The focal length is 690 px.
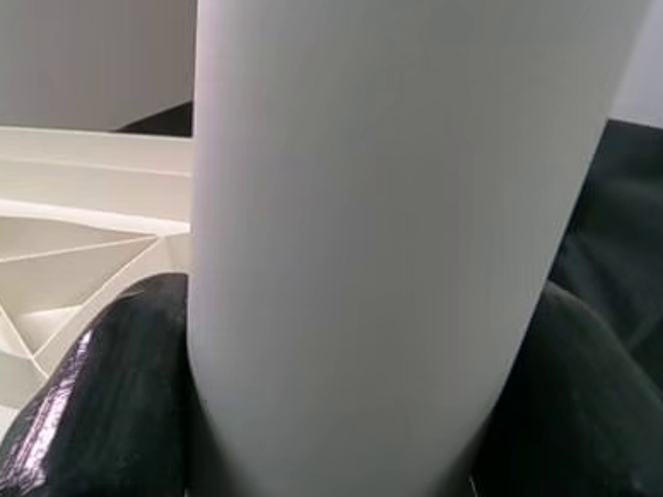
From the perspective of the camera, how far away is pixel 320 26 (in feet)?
0.172

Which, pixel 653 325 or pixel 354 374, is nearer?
pixel 354 374

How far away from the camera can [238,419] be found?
0.213ft

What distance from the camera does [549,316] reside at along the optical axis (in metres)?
0.072

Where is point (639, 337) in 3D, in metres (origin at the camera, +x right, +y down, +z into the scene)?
(0.148, 0.043, 0.347)

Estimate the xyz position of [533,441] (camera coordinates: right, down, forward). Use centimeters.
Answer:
(1.9, 1.8, 6.7)

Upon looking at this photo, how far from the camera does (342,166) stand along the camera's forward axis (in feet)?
0.179

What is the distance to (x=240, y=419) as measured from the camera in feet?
0.213

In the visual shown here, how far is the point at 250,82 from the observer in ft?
0.183

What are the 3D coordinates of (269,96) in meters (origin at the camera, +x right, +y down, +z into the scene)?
(-0.005, -0.012, 0.055)

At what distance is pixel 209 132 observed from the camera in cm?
6.0

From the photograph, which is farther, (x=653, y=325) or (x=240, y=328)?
(x=653, y=325)

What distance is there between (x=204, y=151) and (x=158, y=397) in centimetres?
2.3

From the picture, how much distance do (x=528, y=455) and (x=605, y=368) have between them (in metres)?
0.011

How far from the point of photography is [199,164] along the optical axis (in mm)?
62

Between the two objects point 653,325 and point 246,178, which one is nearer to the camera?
point 246,178

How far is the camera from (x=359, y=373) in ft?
0.196

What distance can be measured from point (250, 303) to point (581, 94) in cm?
3.2
